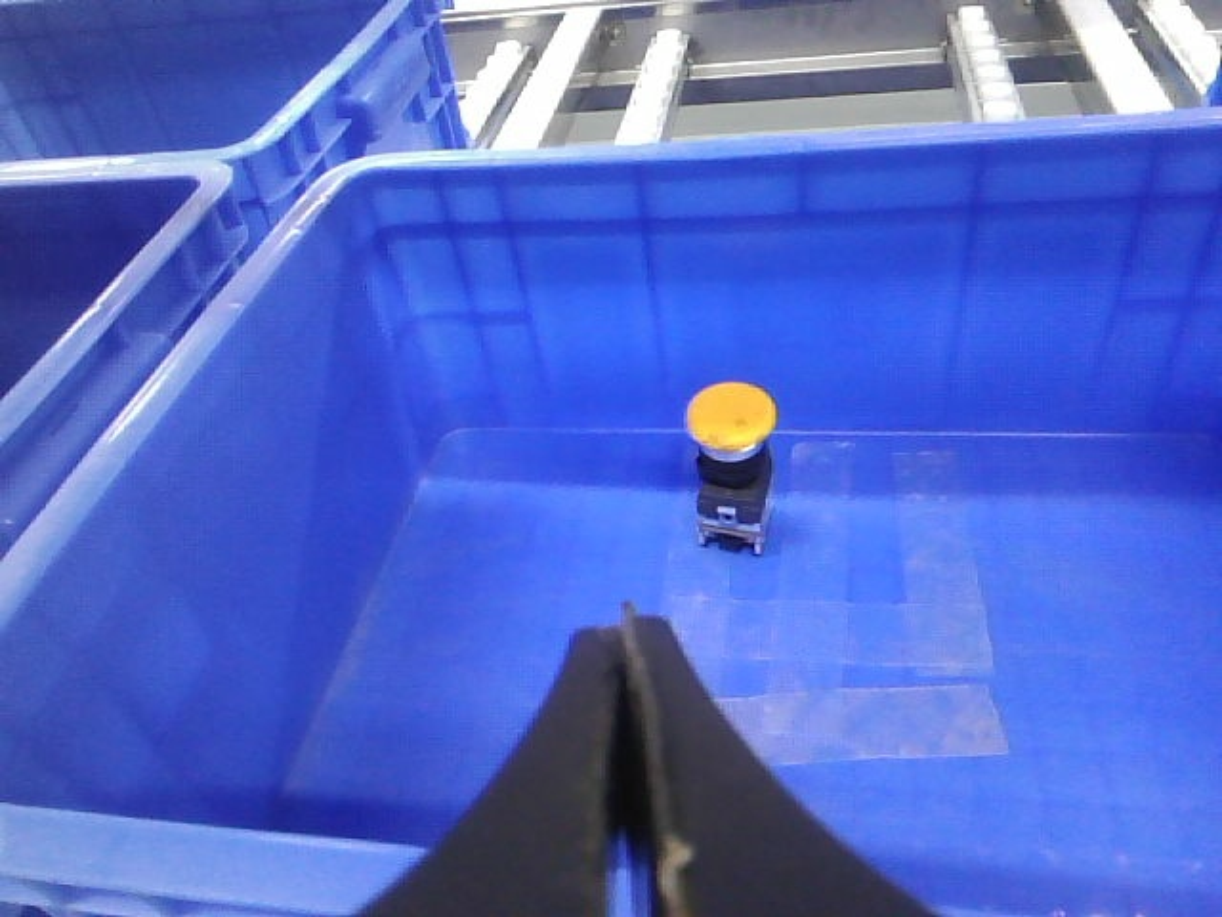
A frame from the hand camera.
**Question:** Quick one: the yellow button wider than 0.02 meters?
1: Yes 2: No
**Answer:** 1: Yes

**Question:** in the image, relative to the yellow button, is the metal bar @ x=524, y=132 left or right?
1: right 2: left
**Answer:** 2: left

**Question:** As the image shows it, is the blue box @ x=291, y=610 left or right of the metal bar?
1: right 2: left
**Answer:** 2: left

**Question:** The metal bar is fixed. To meet it, should the yellow button go farther from the camera or closer to the camera? Choose one of those two.
1: farther 2: closer
**Answer:** 1: farther

**Question:** Relative to the photo, should the yellow button be pushed down or up so it arrives at the metal bar?
1: down 2: up
**Answer:** 2: up

**Question:** For the blue box @ x=291, y=610 to reach the yellow button, which vertical direction in the image does it need to move?
1: down 2: up
**Answer:** 2: up

